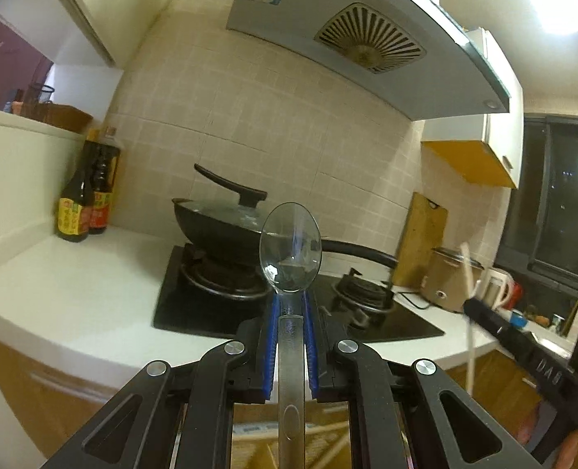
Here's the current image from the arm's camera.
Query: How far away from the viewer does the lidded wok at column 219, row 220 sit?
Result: 0.414 meters
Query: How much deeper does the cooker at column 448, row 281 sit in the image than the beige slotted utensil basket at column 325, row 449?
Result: 0.678 meters
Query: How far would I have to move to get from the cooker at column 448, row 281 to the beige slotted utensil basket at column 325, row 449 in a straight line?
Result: 0.917 meters
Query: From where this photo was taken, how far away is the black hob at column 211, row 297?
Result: 0.459 meters
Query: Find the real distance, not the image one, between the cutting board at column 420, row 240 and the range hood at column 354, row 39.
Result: 0.933 meters
